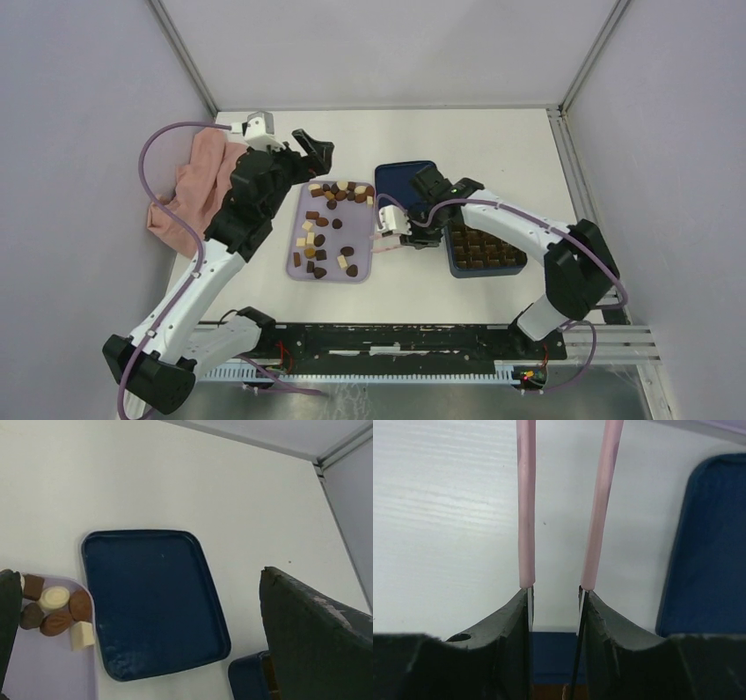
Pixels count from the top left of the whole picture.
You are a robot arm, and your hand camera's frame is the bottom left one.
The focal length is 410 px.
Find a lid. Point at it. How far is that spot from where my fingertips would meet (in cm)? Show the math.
Where the fingertips would meet: at (139, 576), depth ≈ 14.9 cm
Lid: at (155, 599), depth ≈ 52.6 cm
Forward = object depth − fingertip depth = 52.6 − 14.9 = 37.7 cm
Right of the fingertips ≈ 1.5 cm
Down from the fingertips ≈ 7.7 cm
Straight-line distance = √(forward² + right² + down²) = √(37.7² + 1.5² + 7.7²) = 38.5 cm
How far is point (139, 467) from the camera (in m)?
0.62
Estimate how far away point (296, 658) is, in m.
0.11
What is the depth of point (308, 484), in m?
0.84
